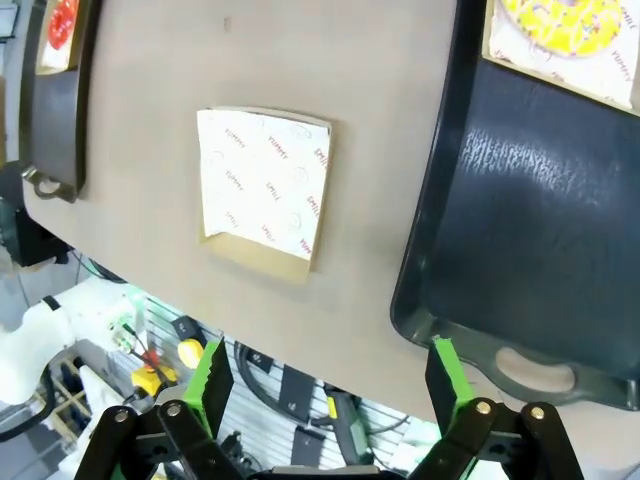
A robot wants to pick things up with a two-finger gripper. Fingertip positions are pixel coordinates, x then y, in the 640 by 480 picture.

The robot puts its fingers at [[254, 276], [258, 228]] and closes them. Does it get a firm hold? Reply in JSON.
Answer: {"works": true}

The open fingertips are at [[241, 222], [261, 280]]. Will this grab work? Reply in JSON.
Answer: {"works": true}

